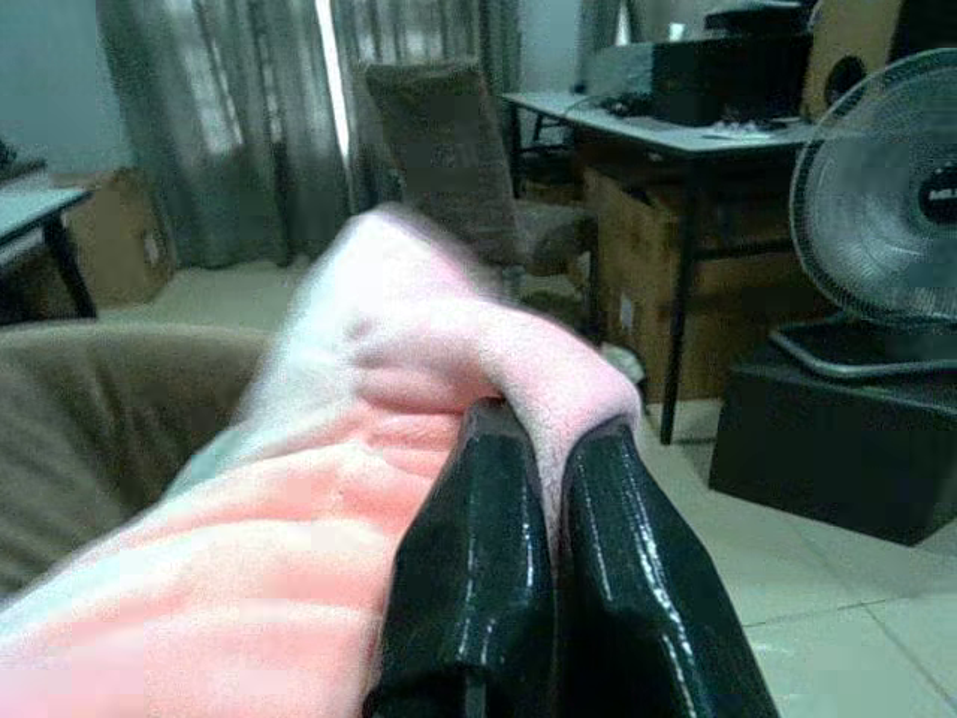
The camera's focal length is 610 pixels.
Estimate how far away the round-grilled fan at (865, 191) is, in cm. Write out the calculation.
Physical size ≈ 48.3 cm
Opposite edges: (865, 80), (865, 376)
Apparent size = 376 - 80 = 296 px
Depth = focal length · physical size / apparent size = 610 · 48.3 / 296 = 99.5 cm
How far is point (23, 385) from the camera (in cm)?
56.0
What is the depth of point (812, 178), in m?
1.009
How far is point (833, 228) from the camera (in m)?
1.025
